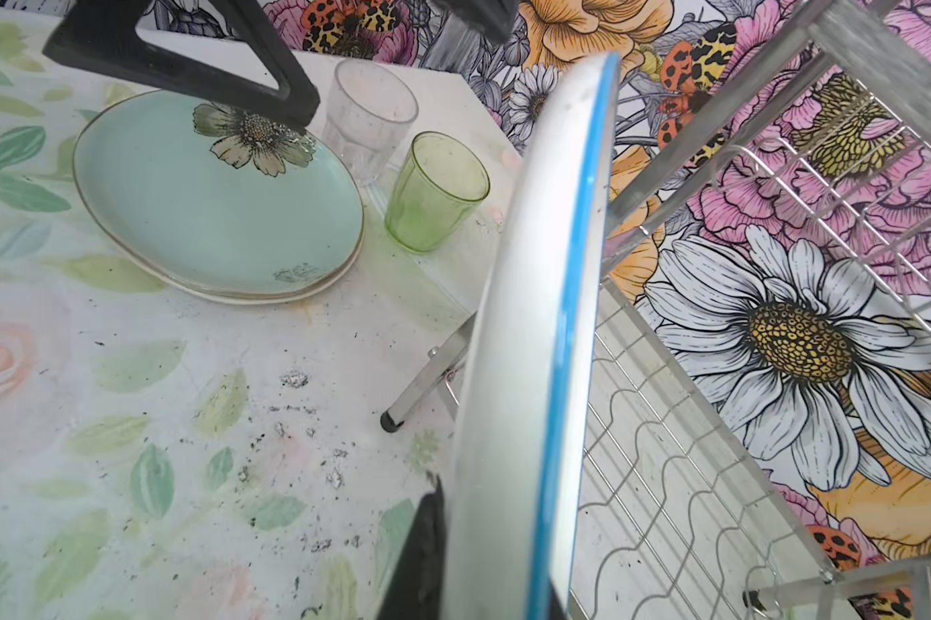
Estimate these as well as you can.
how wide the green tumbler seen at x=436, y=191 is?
around 2.9 in
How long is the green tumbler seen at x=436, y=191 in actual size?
around 4.4 in
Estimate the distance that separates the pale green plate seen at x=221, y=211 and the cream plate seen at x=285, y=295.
around 3.9 in
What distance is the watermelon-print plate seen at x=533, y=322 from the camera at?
around 2.6 in
